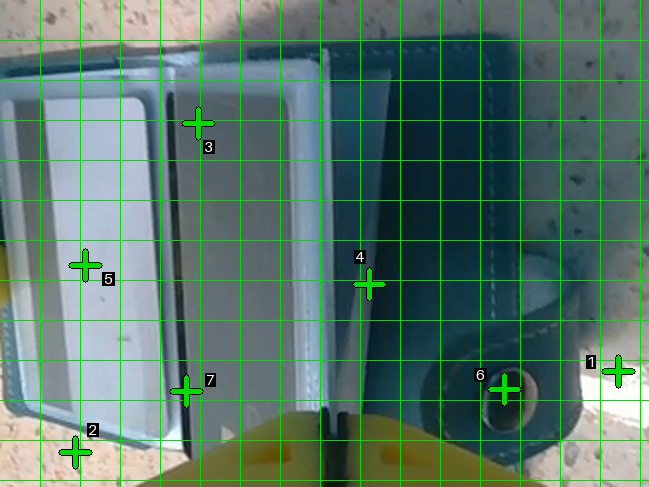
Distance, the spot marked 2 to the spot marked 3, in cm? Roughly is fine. 13 cm
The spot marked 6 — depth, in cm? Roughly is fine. 12 cm
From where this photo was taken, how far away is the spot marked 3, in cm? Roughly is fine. 15 cm
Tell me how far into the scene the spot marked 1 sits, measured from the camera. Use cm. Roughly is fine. 14 cm
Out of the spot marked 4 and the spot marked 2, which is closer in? the spot marked 4
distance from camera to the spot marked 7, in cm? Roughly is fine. 18 cm
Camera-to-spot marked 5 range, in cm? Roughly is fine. 20 cm
